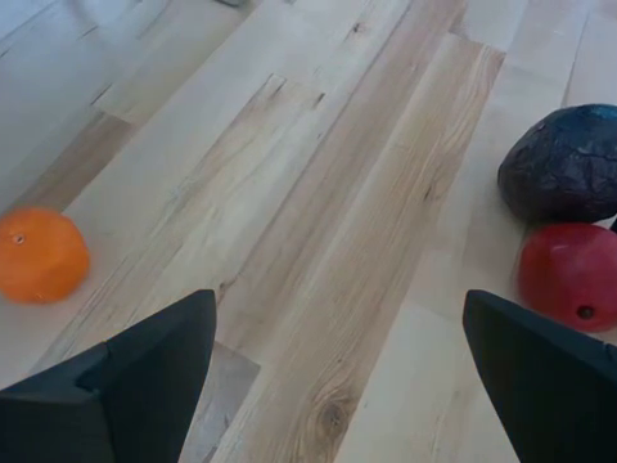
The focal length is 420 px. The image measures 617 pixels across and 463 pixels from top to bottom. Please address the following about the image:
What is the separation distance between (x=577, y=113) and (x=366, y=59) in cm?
14.0

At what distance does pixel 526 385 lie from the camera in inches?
3.20

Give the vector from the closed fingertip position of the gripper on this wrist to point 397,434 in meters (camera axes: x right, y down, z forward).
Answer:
(0.027, 0.065, 0.064)

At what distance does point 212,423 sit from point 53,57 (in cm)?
25.8

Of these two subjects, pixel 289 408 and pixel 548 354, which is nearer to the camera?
pixel 548 354

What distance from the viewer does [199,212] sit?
222mm

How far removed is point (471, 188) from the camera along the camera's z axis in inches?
9.23

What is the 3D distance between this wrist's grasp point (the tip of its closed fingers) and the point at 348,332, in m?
0.089

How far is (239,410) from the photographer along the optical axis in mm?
176

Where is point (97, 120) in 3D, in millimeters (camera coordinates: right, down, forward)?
(-128, -67, 251)

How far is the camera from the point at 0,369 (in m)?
0.181

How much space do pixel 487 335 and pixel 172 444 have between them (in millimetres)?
71

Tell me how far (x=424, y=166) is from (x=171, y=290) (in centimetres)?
15.4

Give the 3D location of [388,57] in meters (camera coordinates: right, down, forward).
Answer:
(0.055, -0.119, 0.285)

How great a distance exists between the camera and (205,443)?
0.555ft

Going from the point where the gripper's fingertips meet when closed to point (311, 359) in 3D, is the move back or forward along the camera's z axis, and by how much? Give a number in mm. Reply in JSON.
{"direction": "forward", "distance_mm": 78}

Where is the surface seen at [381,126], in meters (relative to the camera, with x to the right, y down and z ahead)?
(0.044, -0.064, 0.255)

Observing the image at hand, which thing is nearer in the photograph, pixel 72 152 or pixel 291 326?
pixel 291 326

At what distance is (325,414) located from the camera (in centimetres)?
17.6

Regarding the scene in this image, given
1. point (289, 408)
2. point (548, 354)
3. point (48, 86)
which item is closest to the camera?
point (548, 354)

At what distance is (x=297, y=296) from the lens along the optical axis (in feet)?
0.660

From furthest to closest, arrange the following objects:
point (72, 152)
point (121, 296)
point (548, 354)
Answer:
point (72, 152)
point (121, 296)
point (548, 354)

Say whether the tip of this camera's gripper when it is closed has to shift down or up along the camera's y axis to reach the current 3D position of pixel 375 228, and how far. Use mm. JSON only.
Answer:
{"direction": "up", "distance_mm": 22}

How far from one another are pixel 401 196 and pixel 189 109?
0.457ft

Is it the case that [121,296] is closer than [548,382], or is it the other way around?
[548,382]

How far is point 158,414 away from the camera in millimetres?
73

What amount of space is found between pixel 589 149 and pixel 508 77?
0.390ft
